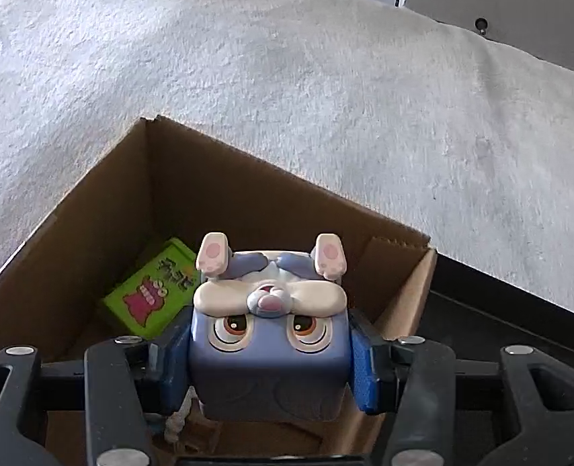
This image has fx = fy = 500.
I'd like to know the distance between the black tray at (561, 333) and the open cardboard box at (252, 178).
Options: 23.0 centimetres | 48.0 centimetres
23.0 centimetres
closest to cam between the open cardboard box at (252, 178) and the black tray at (561, 333)?
Options: the open cardboard box | the black tray
the open cardboard box
the camera and point (437, 208) less than 30 centimetres apart?
Options: No | Yes
No
Which one's nearer, point (62, 9) or point (519, 214)?
Options: point (519, 214) | point (62, 9)
point (519, 214)
In the actual world, point (161, 186) is how far from point (390, 364)?
Options: 35.8 centimetres | 19.2 centimetres
19.2 centimetres
Can you tell how far point (509, 24) is from the camera?
Options: 261.6 centimetres | 139.6 centimetres | 490.1 centimetres | 74.5 centimetres
139.6 centimetres
Point (411, 54) vs point (390, 364): is the first one nearer the camera?
Options: No | Yes
No
Estimate depth: point (161, 186).
Options: 110.8 centimetres | 53.8 centimetres | 26.1 centimetres | 228.3 centimetres
26.1 centimetres
